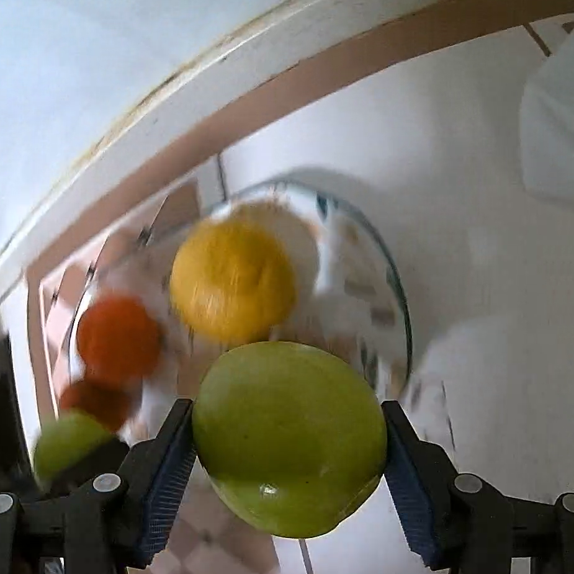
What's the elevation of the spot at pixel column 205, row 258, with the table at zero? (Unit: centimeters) 6.6 centimetres
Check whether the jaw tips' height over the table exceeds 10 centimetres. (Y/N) N
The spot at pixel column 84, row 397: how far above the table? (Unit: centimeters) 5.2 centimetres
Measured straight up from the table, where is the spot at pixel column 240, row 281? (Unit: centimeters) 6.0 centimetres
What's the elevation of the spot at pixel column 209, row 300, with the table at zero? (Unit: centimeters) 6.4 centimetres
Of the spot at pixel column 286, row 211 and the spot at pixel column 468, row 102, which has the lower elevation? the spot at pixel column 468, row 102
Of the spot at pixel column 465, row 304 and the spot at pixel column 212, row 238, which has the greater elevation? the spot at pixel column 212, row 238
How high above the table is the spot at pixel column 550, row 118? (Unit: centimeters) 1.6 centimetres
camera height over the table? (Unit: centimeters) 19.4 centimetres
